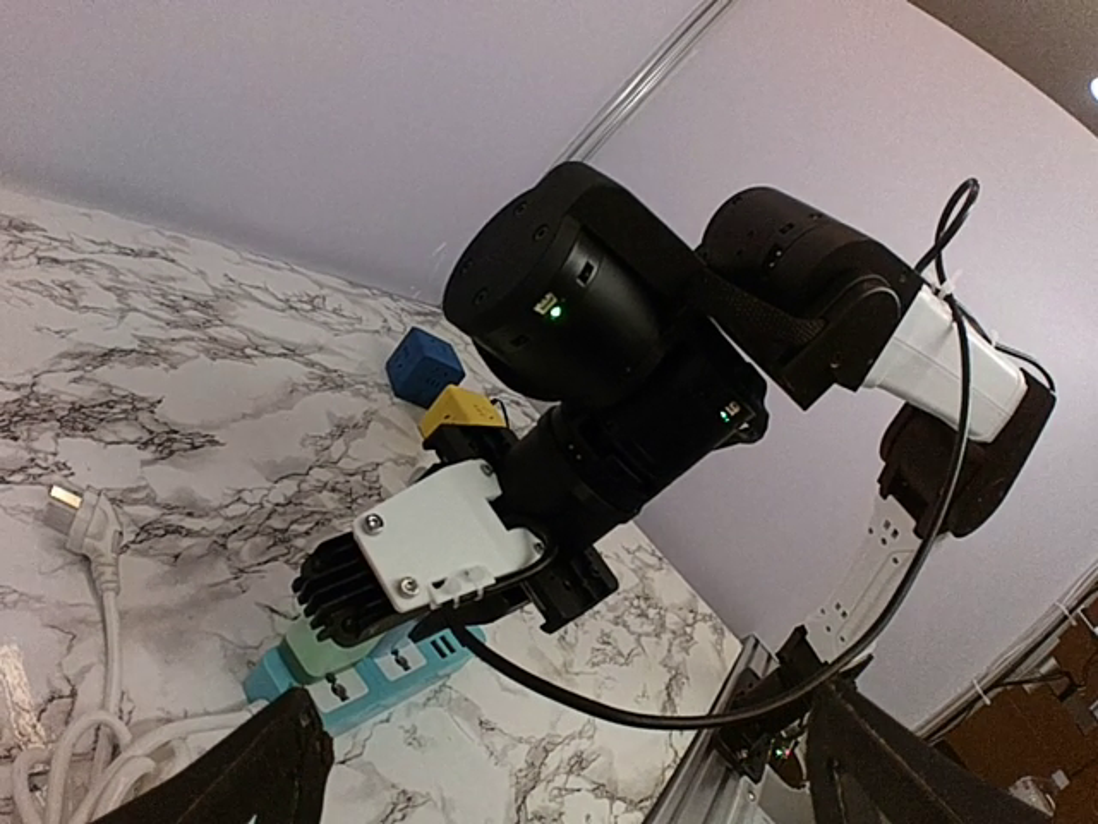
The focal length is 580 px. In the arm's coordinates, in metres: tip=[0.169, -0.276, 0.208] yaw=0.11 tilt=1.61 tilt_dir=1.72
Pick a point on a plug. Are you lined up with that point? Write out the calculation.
Plug: pixel (81, 515)
Where the gripper would land if lowered vertically: below the picture
Gap right in the picture ≈ -0.154 m
Gap up in the picture ≈ 0.110 m
Picture right, in the arm's axes = (cos(yaw), sin(yaw)) = (cos(0.11), sin(0.11)) = (0.994, 0.110)
Picture up, in the arm's axes = (-sin(yaw), cos(yaw)) = (-0.110, 0.994)
Move = gap right × picture right + gap up × picture up = -0.154 × (0.994, 0.110) + 0.110 × (-0.110, 0.994) = (-0.165, 0.092) m
New position = tip + move = (0.169, -0.276) + (-0.165, 0.092) = (0.004, -0.184) m
Length of the move = √((-0.165)² + 0.092²) = 0.189 m
Lined up (within 0.02 m)? 0.189 ≥ 0.02, so no
